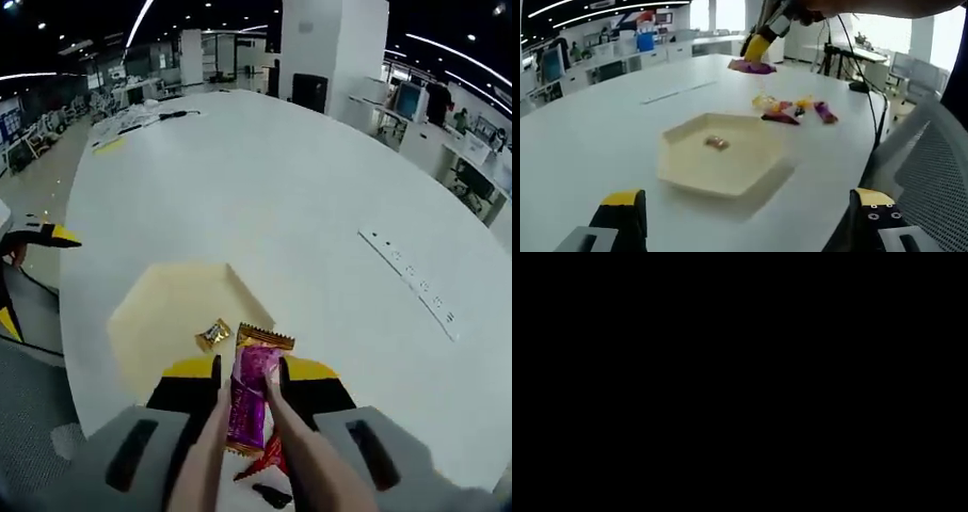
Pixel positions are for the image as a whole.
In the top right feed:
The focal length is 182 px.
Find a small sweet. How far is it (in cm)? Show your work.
Location: (716, 142)
Edge pixels: (706, 138), (728, 147)
Apparent size = √((728 − 706)² + (147 − 138)²) = 24 px
True size ≈ 4.4 cm
Depth = focal length × true size ÷ apparent size = 182 × 4.4 ÷ 24 = 33.4 cm
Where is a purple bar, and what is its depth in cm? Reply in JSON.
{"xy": [751, 66], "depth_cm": 31.0}
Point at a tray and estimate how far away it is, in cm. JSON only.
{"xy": [724, 163], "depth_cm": 28.6}
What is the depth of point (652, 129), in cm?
38.1
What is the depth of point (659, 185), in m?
0.240
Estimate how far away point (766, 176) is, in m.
0.270
